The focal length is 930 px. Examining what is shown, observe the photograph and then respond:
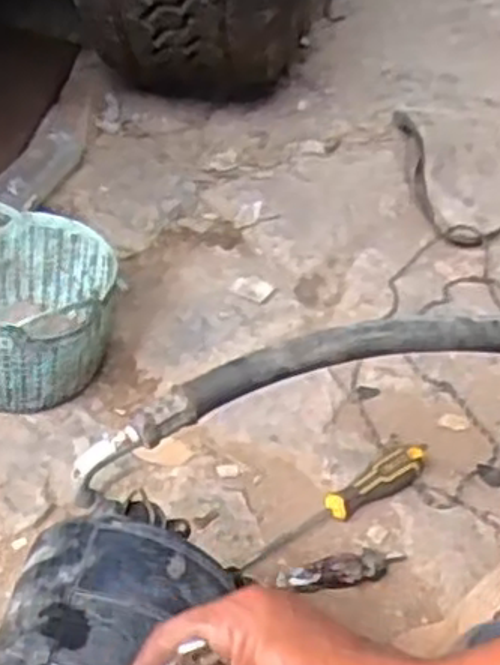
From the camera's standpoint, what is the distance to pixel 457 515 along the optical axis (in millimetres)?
879

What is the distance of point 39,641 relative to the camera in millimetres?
448

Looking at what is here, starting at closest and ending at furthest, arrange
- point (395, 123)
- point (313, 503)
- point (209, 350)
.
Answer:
point (313, 503)
point (209, 350)
point (395, 123)

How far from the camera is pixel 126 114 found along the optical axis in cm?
125.3

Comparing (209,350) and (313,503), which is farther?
(209,350)

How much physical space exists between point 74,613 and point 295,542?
1.373ft

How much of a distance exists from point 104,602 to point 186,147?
34.37 inches

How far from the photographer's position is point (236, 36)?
1040 mm

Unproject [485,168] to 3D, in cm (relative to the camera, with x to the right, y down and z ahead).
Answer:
(26.6, -18.0, 117.6)

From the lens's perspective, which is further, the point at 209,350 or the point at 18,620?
the point at 209,350

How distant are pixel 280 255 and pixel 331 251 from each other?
5.9cm

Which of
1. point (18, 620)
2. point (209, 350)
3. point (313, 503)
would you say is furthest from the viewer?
point (209, 350)

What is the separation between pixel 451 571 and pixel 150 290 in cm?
45.5

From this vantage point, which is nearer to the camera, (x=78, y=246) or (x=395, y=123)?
(x=78, y=246)

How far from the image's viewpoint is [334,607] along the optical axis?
0.805 meters

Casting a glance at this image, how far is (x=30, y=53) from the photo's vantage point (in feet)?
4.467

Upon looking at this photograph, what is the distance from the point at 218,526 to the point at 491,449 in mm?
284

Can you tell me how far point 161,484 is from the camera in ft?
2.889

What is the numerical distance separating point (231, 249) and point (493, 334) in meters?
0.557

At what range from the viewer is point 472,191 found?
1.140 m

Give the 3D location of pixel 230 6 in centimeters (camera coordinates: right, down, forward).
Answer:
(-2.5, -31.6, 99.9)

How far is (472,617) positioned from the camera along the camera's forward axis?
79.0cm

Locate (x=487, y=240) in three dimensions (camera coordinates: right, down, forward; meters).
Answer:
(0.261, -0.095, 1.129)
